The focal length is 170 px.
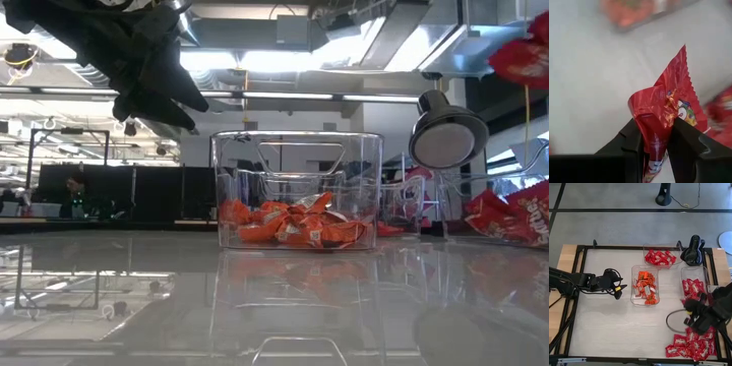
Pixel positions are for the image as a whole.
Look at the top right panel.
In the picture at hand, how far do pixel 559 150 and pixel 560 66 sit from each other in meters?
0.133

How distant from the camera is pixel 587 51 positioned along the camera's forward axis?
281 mm

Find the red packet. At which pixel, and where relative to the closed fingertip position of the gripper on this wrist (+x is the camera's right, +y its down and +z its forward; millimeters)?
[652,126], offset (-5, -1, -24)

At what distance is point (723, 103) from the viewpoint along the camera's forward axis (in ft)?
0.852

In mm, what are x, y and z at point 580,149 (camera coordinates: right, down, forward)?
(-94, 91, 258)

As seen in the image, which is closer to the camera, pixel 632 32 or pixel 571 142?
pixel 571 142

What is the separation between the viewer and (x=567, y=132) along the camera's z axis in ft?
0.848

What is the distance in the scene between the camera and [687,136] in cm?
7.1

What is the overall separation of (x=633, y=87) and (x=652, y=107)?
0.196 meters

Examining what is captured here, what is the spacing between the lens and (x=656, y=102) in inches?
3.69

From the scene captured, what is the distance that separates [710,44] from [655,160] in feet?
0.963

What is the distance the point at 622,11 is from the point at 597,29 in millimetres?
54

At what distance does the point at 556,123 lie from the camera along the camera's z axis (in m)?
0.258

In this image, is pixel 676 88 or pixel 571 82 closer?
pixel 676 88

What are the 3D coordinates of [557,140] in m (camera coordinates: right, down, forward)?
(-0.129, 0.075, 0.255)

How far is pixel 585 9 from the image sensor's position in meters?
0.291

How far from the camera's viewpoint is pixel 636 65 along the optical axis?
29.0 cm

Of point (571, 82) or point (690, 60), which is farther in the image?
point (690, 60)
